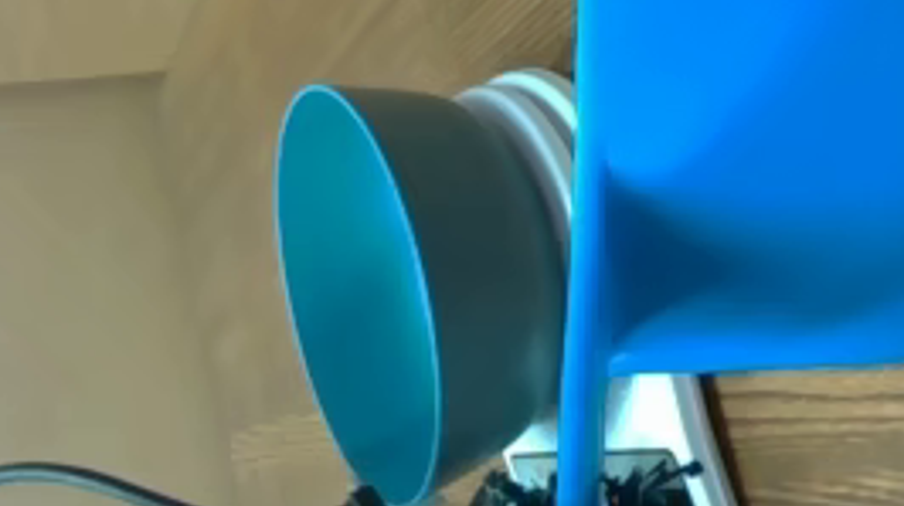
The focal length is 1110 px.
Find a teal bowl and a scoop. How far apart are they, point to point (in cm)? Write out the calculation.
Teal bowl: pixel (419, 249), depth ≈ 35.6 cm
Scoop: pixel (820, 56), depth ≈ 9.0 cm
Gap in the image plane ≈ 8.7 cm
Depth gap = 35.6 - 9.0 = 26.6 cm
Total distance = √(gap in the image plane² + depth gap²) = √(8.7² + 26.6²) = 28.0 cm
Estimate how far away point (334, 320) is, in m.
0.49
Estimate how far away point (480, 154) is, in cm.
39.5
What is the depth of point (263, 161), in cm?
86.6
